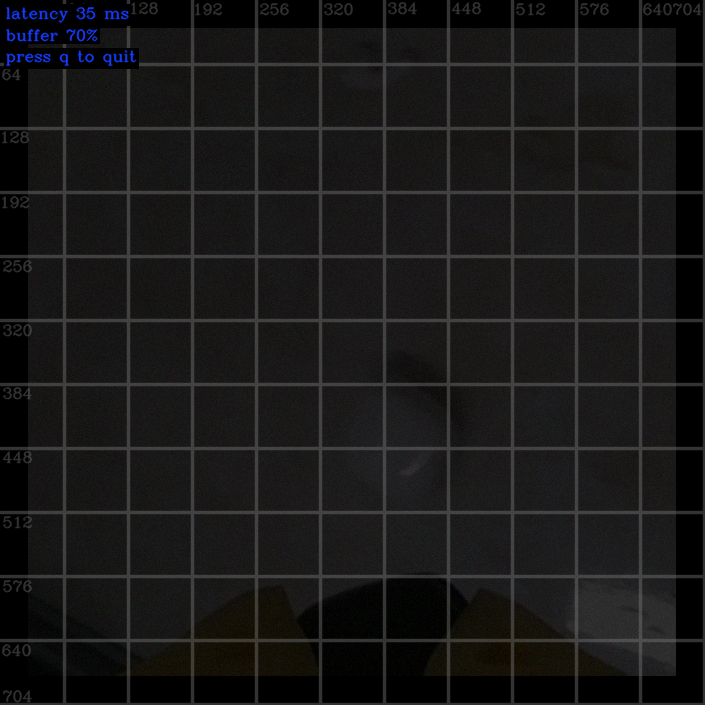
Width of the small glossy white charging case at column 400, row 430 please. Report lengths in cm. 4.3
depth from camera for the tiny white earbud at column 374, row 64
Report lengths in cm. 40.2
